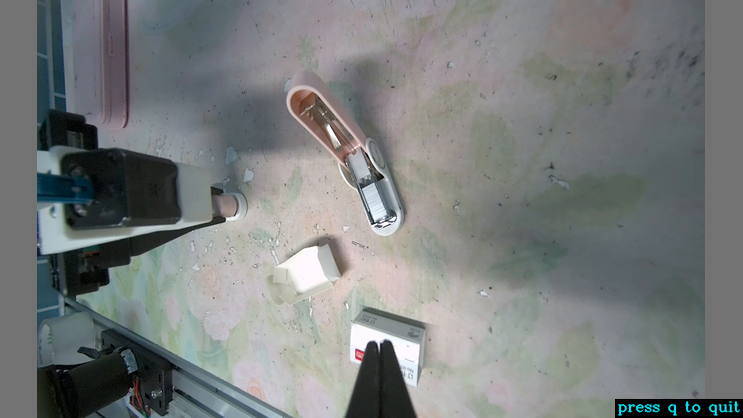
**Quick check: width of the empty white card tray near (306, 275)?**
38 mm

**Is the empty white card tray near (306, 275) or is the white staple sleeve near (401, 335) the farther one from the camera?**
the empty white card tray

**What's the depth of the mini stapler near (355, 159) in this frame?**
172 mm

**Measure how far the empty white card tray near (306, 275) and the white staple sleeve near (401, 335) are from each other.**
99 mm

